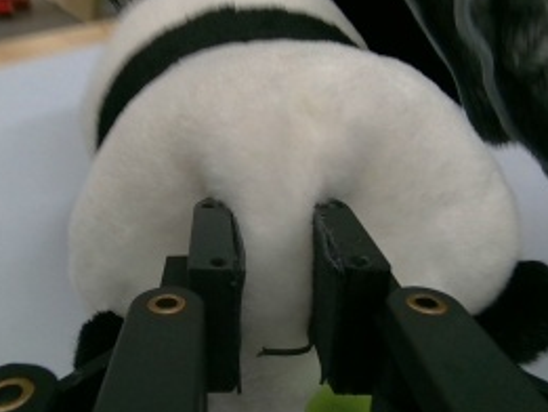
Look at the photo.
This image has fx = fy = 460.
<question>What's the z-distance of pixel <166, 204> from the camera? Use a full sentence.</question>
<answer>Seen from the camera, pixel <166, 204> lies at a depth of 10.8 centimeters.</answer>
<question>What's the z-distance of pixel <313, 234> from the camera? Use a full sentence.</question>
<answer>Seen from the camera, pixel <313, 234> lies at a depth of 9.8 centimeters.</answer>
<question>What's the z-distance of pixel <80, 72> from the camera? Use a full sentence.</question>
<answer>Seen from the camera, pixel <80, 72> lies at a depth of 35.7 centimeters.</answer>
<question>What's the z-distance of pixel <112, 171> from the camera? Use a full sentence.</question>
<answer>Seen from the camera, pixel <112, 171> lies at a depth of 11.0 centimeters.</answer>
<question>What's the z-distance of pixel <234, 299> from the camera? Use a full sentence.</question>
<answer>Seen from the camera, pixel <234, 299> lies at a depth of 7.8 centimeters.</answer>
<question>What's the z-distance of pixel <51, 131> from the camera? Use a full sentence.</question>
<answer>Seen from the camera, pixel <51, 131> lies at a depth of 29.4 centimeters.</answer>
